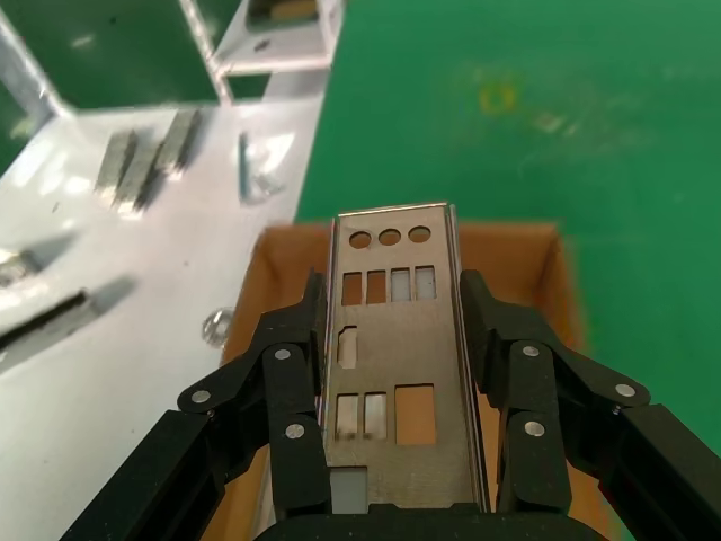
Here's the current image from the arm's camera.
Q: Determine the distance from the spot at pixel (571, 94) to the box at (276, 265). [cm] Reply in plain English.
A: distance from the spot at pixel (571, 94) to the box at (276, 265) is roughly 30.7 centimetres
